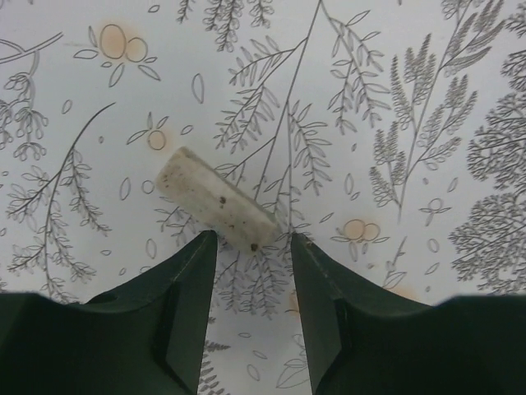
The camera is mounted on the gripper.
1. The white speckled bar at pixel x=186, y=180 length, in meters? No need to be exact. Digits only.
0.06
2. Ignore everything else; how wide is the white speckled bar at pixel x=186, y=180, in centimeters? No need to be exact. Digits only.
2
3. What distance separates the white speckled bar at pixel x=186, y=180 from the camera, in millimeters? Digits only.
137
